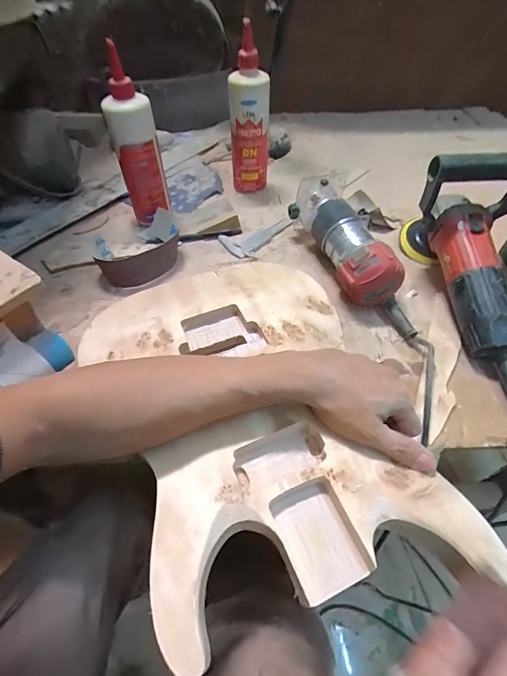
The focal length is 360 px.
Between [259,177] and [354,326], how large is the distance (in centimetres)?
35.6

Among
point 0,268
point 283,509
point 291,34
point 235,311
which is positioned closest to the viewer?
point 283,509

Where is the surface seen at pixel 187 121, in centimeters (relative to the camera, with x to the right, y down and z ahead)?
(-15.4, -50.2, 82.6)

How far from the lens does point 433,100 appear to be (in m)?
1.162

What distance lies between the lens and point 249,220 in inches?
24.56

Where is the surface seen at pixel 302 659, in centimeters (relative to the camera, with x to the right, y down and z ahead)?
(4.4, 28.9, 32.1)

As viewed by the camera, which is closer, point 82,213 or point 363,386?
point 363,386

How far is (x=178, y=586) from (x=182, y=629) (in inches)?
0.99

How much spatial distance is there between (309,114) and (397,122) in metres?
0.219

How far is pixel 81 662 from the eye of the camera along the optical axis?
0.408m

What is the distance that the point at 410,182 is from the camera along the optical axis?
0.772m

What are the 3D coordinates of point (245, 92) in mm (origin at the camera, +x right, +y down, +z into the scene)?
(-12, -372, 540)

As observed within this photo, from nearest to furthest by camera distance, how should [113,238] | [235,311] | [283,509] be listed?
[283,509], [235,311], [113,238]

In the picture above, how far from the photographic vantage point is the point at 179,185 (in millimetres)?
679

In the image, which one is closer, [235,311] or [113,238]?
[235,311]

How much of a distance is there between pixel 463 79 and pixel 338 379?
132.3cm

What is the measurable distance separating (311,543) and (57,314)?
405 mm

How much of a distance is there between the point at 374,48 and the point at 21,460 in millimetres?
1096

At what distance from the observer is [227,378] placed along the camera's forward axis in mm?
311

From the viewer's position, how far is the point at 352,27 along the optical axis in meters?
0.754

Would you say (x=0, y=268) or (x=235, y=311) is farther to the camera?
(x=235, y=311)

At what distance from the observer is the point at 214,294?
445 millimetres

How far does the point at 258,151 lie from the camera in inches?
24.35
